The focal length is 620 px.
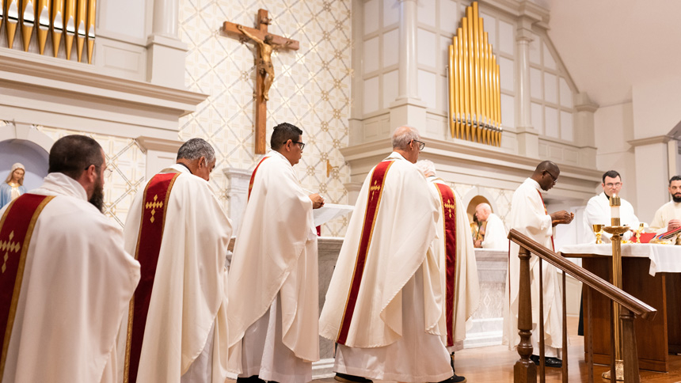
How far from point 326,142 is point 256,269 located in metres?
6.22

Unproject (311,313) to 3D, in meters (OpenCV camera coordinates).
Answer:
(-0.19, 0.82, 4.12)

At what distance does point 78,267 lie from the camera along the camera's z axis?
86.9 inches

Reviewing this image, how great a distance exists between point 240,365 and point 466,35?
8.34 m

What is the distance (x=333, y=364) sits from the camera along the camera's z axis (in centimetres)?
487

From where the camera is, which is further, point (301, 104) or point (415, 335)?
point (301, 104)

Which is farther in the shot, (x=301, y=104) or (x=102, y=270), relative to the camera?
(x=301, y=104)

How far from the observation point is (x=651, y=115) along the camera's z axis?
466 inches

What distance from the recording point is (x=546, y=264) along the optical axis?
5.54 m

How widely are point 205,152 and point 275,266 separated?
2.91 feet

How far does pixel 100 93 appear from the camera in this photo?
699 centimetres

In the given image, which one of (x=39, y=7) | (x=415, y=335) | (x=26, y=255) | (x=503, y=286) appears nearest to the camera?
(x=26, y=255)

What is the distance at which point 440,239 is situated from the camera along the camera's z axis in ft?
16.8

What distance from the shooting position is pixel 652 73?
38.8 ft

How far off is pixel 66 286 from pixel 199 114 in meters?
6.83

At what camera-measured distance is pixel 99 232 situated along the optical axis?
2252mm

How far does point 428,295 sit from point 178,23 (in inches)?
223

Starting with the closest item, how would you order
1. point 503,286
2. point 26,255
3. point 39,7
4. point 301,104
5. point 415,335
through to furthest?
1. point 26,255
2. point 415,335
3. point 39,7
4. point 503,286
5. point 301,104

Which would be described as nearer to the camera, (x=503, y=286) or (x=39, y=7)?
(x=39, y=7)

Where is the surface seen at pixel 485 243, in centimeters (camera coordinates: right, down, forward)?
(211, 76, 902)

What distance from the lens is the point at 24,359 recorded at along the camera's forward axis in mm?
2143

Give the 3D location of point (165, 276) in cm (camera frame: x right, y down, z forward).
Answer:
(-97, 47, 341)

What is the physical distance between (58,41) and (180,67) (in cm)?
142
